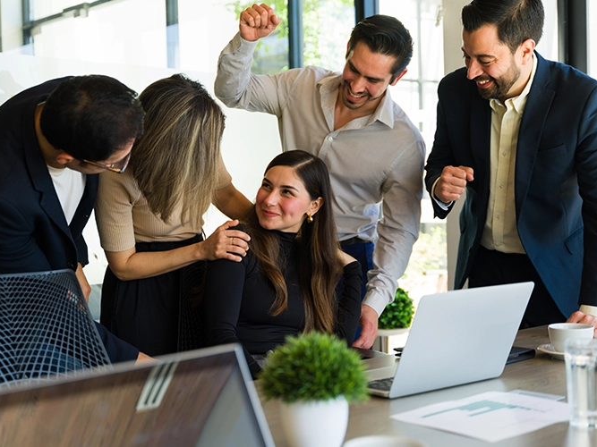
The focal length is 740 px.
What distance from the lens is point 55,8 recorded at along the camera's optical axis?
3.22 meters

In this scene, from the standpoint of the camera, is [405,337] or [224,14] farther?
[405,337]

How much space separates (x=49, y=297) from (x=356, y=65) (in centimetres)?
127

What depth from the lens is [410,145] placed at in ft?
8.60

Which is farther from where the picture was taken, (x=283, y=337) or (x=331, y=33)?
(x=331, y=33)

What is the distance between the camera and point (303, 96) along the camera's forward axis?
274 centimetres

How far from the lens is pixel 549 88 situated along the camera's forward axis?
2.28 metres

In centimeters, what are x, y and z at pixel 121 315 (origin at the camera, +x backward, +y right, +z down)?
(-222, -53, 27)

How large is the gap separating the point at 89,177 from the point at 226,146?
5.72ft

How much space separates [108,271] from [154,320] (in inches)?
10.1

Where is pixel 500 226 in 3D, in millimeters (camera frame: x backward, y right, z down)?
(-2371, 648, 10)

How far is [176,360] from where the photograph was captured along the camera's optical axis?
826mm

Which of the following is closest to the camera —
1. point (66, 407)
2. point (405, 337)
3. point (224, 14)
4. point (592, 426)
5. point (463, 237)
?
point (66, 407)

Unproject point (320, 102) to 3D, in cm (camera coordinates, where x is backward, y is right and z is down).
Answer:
(-269, 8, -44)

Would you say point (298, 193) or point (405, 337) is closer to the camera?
point (298, 193)

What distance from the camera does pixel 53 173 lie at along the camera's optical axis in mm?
1931

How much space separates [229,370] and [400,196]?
6.01 ft

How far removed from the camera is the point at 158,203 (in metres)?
2.16

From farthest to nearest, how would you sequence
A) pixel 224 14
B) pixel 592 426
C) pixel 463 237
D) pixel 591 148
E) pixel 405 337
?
pixel 405 337 > pixel 224 14 > pixel 463 237 > pixel 591 148 > pixel 592 426

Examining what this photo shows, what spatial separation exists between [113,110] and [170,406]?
991mm

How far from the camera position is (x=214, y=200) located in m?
2.62

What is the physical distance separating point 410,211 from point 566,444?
1558 millimetres

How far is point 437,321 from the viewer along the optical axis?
53.8 inches
